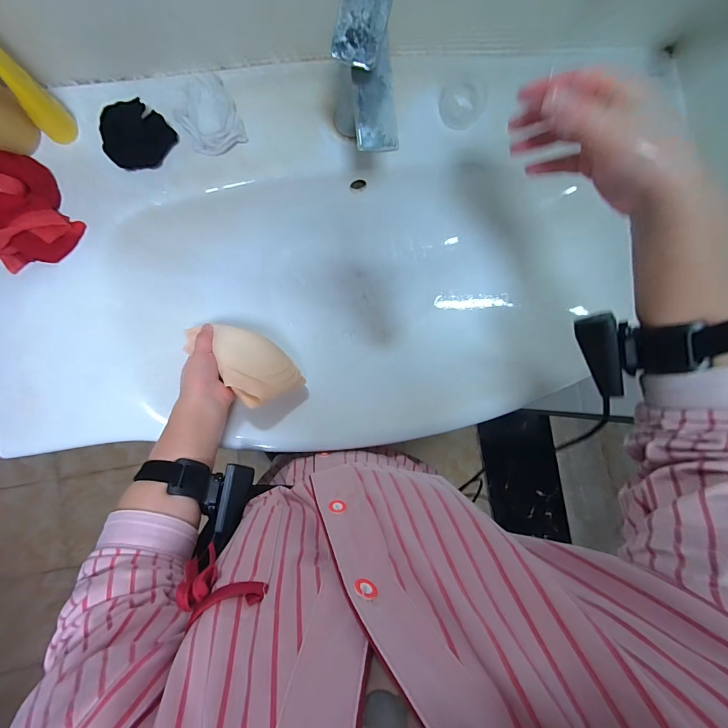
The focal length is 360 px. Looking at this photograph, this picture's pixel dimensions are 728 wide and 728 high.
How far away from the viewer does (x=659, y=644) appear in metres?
0.183

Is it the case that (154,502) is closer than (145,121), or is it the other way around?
(154,502)

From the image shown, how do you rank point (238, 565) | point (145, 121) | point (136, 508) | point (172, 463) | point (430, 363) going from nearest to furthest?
point (238, 565) → point (136, 508) → point (172, 463) → point (145, 121) → point (430, 363)

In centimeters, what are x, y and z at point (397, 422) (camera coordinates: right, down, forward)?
(5.0, 9.1, 56.1)

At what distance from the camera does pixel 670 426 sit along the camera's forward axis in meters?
0.279

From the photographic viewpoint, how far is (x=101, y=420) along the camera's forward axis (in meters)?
0.427

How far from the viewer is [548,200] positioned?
583 mm

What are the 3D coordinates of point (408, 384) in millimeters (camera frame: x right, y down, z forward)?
(70, 34, 600)

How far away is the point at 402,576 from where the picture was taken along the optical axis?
22.5cm

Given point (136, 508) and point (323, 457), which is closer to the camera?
point (136, 508)

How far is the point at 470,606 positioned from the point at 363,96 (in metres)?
0.429

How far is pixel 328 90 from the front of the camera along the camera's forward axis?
1.624 ft

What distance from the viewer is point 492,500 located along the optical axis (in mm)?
1377

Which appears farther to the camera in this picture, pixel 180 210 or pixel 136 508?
pixel 180 210

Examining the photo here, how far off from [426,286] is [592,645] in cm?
55.8

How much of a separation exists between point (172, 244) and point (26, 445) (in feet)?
1.005

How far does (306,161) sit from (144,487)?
1.500 feet

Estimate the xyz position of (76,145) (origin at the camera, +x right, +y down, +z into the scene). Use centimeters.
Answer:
(-36.4, -27.5, 44.1)

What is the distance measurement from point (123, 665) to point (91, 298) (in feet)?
1.330

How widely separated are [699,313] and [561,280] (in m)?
0.344

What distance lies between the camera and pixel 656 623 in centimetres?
19.5

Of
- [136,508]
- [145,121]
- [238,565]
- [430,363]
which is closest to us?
[238,565]

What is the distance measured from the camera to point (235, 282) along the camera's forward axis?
1.771ft
